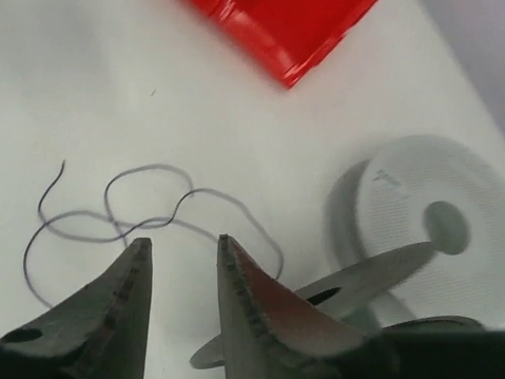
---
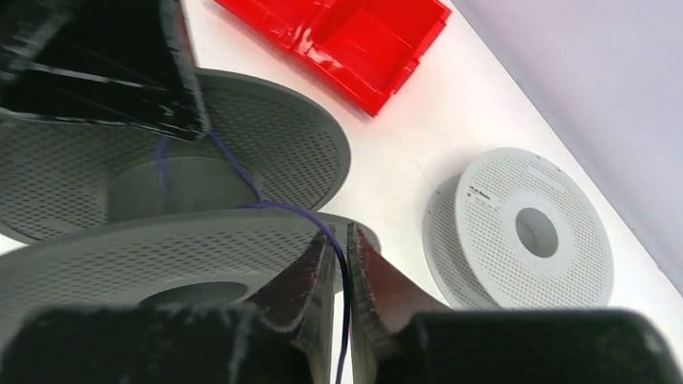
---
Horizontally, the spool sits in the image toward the right.
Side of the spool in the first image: right.
